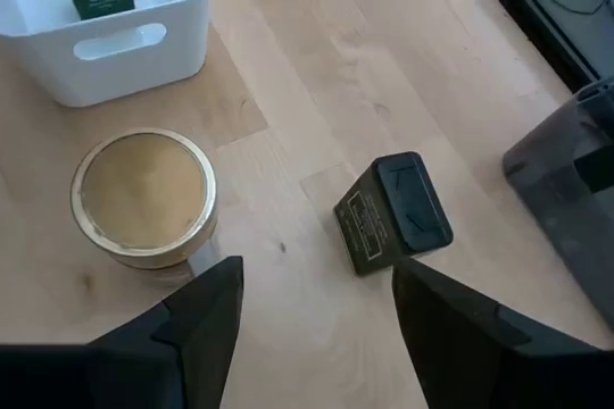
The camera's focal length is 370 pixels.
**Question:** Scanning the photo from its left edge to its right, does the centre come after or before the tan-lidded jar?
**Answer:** after

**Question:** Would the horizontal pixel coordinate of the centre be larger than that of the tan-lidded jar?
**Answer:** yes

